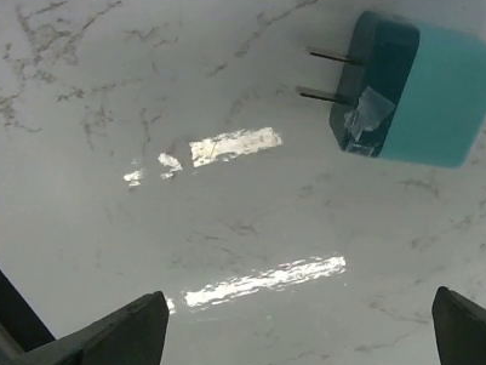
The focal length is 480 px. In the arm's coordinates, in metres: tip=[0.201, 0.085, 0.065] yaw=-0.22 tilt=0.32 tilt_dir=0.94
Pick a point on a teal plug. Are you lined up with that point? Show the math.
Teal plug: at (423, 106)
Spot straight below the gripper: (280, 215)
Offset right in the picture ≈ 0.044 m
Offset up in the picture ≈ 0.053 m
Picture right, in the arm's axes = (cos(yaw), sin(yaw)) = (cos(-0.22), sin(-0.22)) = (0.976, -0.218)
Picture up, in the arm's axes = (-sin(yaw), cos(yaw)) = (0.218, 0.976)
Move = offset right × picture right + offset up × picture up = 0.044 × (0.976, -0.218) + 0.053 × (0.218, 0.976) = (0.054, 0.042) m
Goal = tip + move = (0.201, 0.085) + (0.054, 0.042) = (0.255, 0.127) m
Length of the move = √(0.054² + 0.042²) = 0.068 m
Lined up (within 0.02 m)? 0.068 ≥ 0.02, so no
